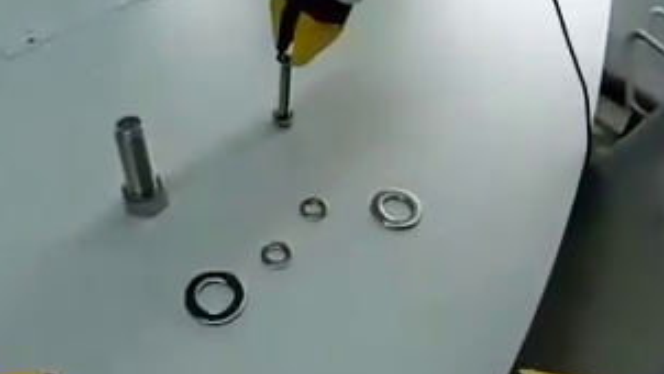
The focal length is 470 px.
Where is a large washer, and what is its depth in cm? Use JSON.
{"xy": [216, 293], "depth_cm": 25.6}
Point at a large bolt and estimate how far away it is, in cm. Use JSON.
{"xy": [137, 163], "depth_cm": 27.6}
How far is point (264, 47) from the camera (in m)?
0.477
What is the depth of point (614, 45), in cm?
121.5
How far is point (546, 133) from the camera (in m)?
0.383
